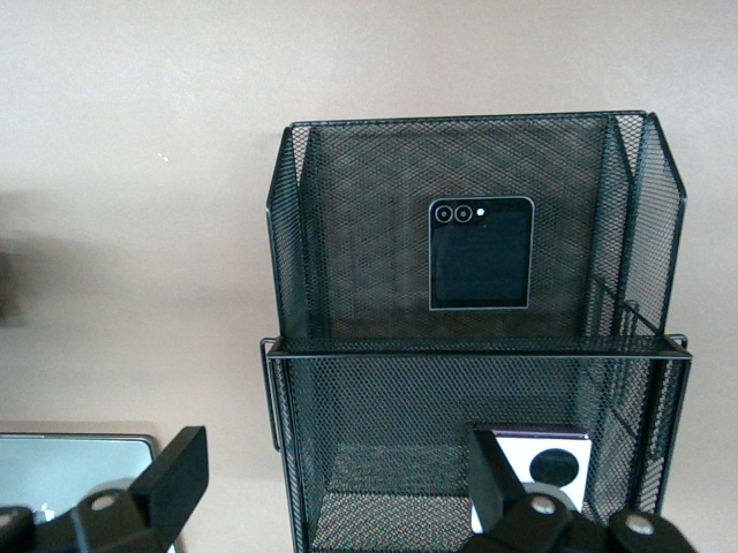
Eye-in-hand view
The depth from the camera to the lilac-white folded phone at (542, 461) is 11 in.
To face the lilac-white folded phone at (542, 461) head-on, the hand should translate 5 in right and 3 in down.
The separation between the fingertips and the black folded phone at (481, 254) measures 7 in.
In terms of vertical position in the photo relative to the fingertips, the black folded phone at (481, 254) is further up.
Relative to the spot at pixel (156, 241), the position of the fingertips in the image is lower.
